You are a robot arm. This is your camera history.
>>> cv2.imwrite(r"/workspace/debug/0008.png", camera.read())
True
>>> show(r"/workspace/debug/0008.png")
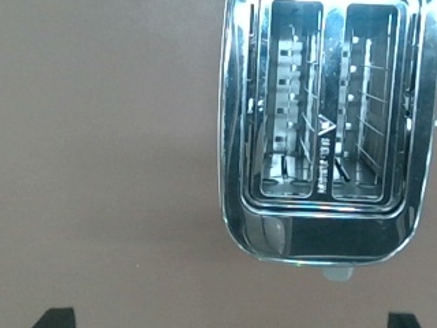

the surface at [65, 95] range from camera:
57.0 centimeters.
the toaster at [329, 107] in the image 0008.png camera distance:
36.7 centimeters.
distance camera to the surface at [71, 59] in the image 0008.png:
56.2 centimeters.
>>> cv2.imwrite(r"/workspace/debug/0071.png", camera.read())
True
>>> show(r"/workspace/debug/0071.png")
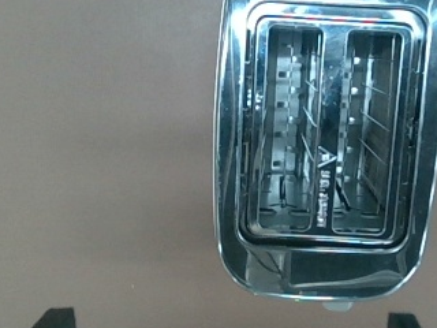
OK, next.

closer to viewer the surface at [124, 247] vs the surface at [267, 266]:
The surface at [267, 266].
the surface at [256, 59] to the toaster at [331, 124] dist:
6.6 centimeters.
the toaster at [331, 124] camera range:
35.0 centimeters.
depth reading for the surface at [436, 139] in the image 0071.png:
34.8 centimeters.
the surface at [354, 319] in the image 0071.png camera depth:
57.7 centimeters.
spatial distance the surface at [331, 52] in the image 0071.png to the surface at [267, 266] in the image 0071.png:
15.4 centimeters.
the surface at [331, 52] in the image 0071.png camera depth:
33.9 centimeters.
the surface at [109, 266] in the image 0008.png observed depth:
60.7 centimeters.
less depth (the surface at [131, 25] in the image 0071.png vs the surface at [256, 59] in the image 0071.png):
The surface at [256, 59] in the image 0071.png.
